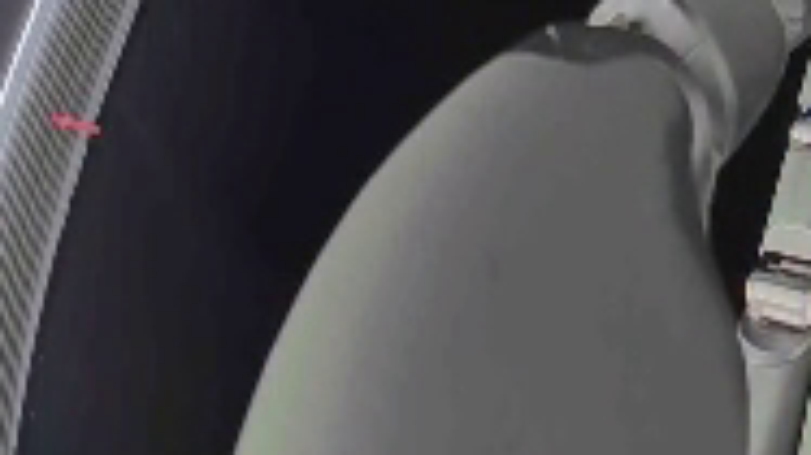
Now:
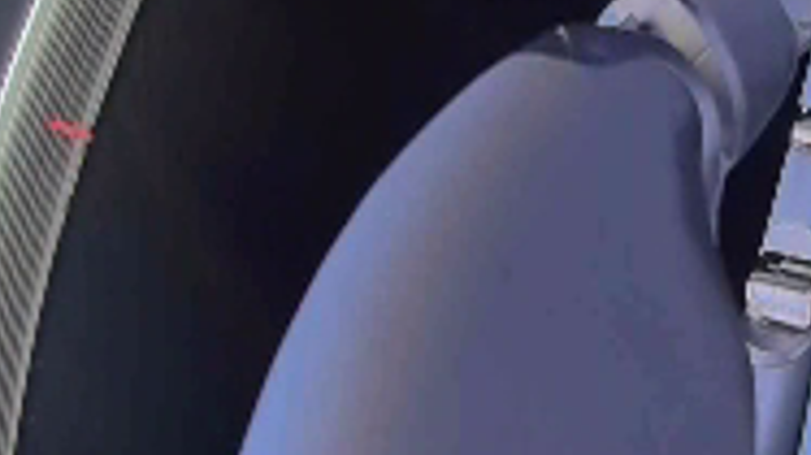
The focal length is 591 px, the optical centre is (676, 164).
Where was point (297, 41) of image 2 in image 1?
[298, 37]
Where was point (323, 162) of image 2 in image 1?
[324, 159]
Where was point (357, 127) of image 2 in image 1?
[359, 124]
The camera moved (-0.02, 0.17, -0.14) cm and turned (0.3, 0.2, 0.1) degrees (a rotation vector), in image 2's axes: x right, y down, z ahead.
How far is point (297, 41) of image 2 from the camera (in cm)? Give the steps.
Match in image 1: (298, 37)
Lens distortion: too large to triangulate
Estimated depth ≈ 91.5 cm
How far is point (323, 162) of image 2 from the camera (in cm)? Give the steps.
Match in image 1: (324, 159)
Lens distortion: too large to triangulate
Estimated depth ≈ 82.8 cm
